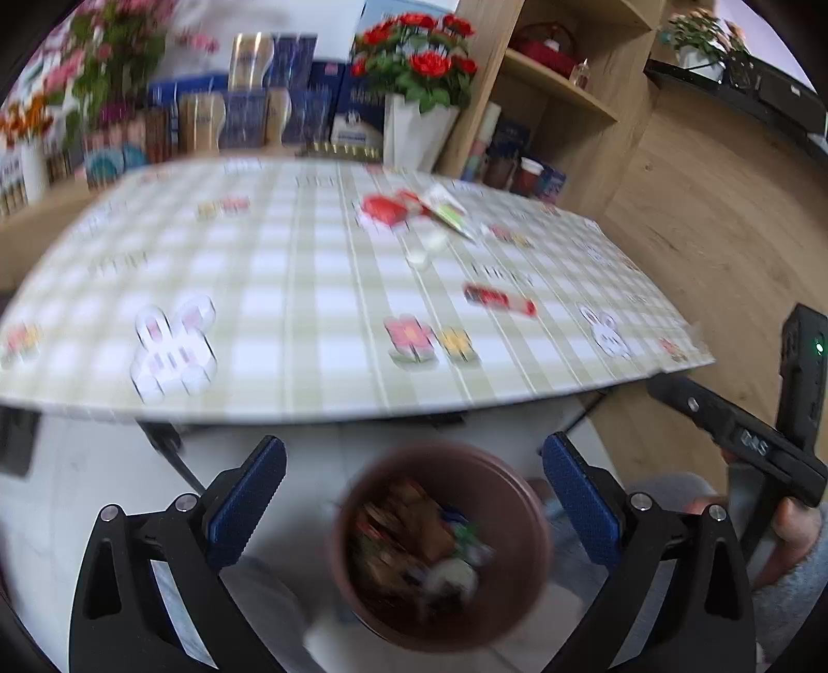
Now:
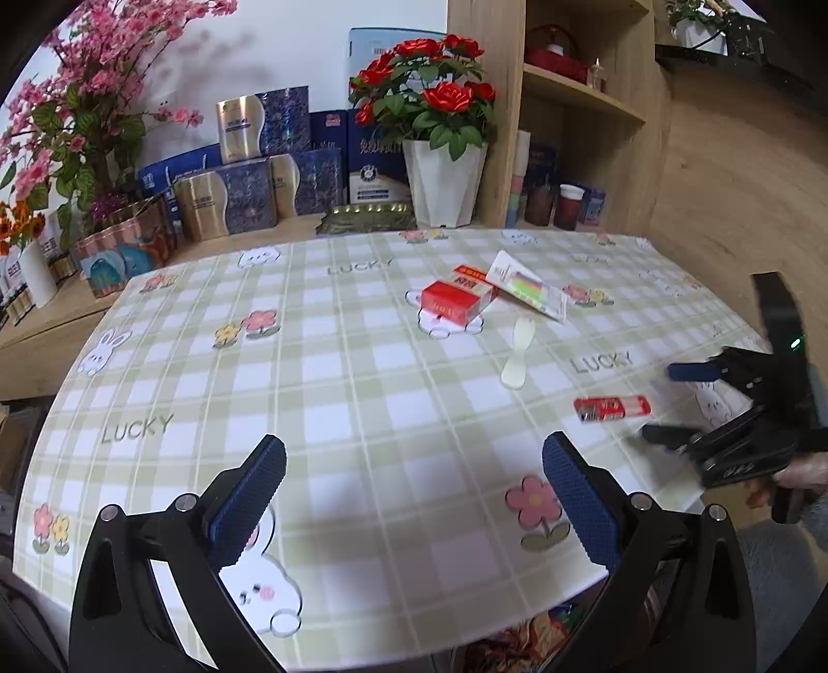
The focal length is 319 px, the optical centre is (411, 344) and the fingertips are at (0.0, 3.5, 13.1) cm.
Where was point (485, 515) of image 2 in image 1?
[367, 332]
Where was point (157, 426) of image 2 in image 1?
[138, 261]
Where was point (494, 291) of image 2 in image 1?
[423, 210]
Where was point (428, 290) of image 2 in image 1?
[370, 199]
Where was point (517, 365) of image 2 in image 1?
[421, 251]
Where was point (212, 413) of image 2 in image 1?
[184, 254]
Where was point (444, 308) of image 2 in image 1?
[377, 211]
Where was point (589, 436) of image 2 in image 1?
[470, 310]
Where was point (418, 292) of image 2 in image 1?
[361, 200]
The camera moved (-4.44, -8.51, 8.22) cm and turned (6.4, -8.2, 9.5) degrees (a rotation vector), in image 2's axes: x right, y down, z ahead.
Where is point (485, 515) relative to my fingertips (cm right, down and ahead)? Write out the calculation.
Same point in image 1: (367, 332)
Lens distortion: too large to triangulate
Depth by eye ≈ 17.8 cm
Right of the camera ≈ 4.7 cm
Down from the camera ≈ 10.9 cm
Offset = (right, down, depth) - fingertips = (4.7, 10.9, 17.8) - (0.0, 3.5, 13.1) = (4.7, 7.4, 4.7) cm
Is that point where the fingertips would close? no
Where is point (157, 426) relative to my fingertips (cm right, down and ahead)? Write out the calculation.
Same point in image 1: (138, 261)
Lens distortion: too large to triangulate
Depth by eye ≈ 20.5 cm
Right of the camera ≈ -22.1 cm
Down from the camera ≈ 7.2 cm
Offset = (right, down, depth) - fingertips = (-22.1, 7.2, 20.5) - (0.0, 3.5, 13.1) = (-22.1, 3.7, 7.4) cm
Is that point where the fingertips would close? no
